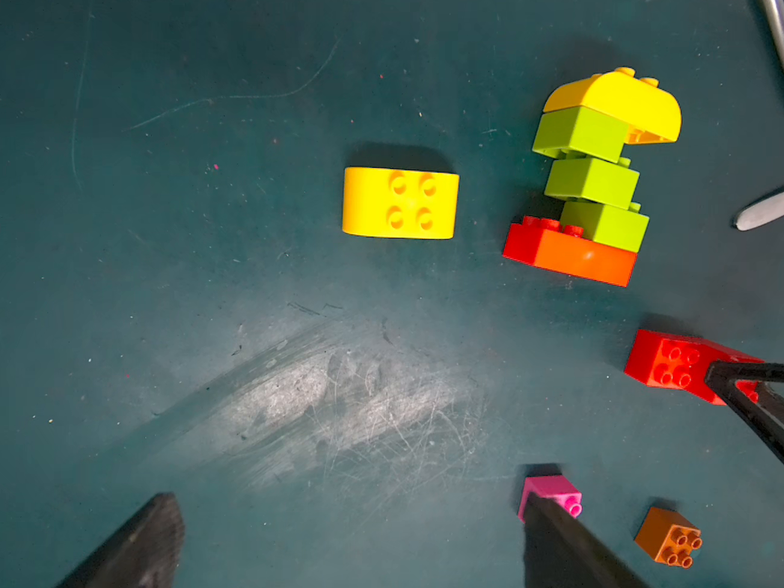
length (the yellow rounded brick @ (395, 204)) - 5.9 centimeters
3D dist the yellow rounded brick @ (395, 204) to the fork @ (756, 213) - 26.7 centimeters
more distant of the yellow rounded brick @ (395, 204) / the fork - the fork
